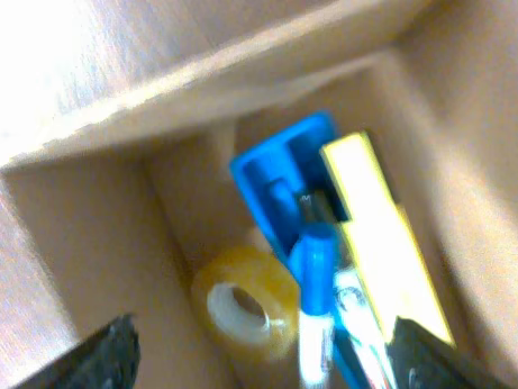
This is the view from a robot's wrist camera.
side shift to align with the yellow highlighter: right: 5 centimeters
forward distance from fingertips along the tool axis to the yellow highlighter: 6 centimeters
